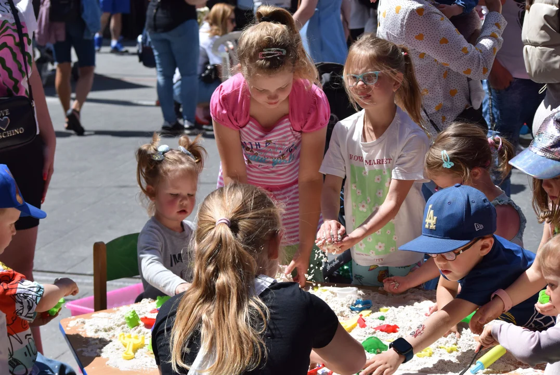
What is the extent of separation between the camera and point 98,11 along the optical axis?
6762 millimetres

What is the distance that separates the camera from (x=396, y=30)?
114 inches

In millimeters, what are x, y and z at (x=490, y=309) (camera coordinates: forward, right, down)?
(1947, 654, 380)

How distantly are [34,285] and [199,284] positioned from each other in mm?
714

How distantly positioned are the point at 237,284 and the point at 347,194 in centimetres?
131

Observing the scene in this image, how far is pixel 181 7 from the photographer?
6305mm

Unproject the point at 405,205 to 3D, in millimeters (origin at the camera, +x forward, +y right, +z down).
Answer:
(2727, 549, 80)

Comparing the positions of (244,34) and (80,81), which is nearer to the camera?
(244,34)

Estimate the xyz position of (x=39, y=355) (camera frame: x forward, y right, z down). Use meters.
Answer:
(2.34, -0.90, 0.63)

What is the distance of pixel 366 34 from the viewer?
2.73 meters

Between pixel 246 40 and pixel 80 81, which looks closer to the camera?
pixel 246 40

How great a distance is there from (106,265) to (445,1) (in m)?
1.99

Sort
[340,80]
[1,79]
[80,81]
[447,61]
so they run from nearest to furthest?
1. [1,79]
2. [447,61]
3. [340,80]
4. [80,81]

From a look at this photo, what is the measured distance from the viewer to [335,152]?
9.07 feet

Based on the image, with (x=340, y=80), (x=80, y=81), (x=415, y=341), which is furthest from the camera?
(x=80, y=81)

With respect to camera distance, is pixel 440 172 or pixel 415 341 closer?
pixel 415 341

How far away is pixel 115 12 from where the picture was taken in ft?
45.4

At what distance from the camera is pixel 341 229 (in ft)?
8.22

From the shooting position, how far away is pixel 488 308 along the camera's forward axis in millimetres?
1948

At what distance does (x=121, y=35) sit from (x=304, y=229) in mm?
14434

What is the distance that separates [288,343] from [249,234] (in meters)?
0.30

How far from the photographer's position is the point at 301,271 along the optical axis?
266 cm

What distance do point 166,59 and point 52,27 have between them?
4.53ft
